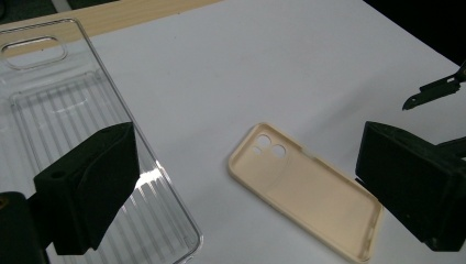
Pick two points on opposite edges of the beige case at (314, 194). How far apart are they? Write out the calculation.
Actual size ≈ 17.2 cm
Endpoints: (241, 143), (375, 237)
Apparent size = √((375 − 241)² + (237 − 143)²) = 164 px
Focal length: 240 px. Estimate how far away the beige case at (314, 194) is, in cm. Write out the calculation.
Depth = focal length × actual size ÷ apparent size = 240 × 17.2 ÷ 164 = 25.2 cm
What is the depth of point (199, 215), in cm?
23.1
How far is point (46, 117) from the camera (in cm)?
25.5
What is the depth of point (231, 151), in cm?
27.4
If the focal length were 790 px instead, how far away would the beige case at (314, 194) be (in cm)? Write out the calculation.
Depth = focal length × actual size ÷ apparent size = 790 × 17.2 ÷ 164 = 82.9 cm
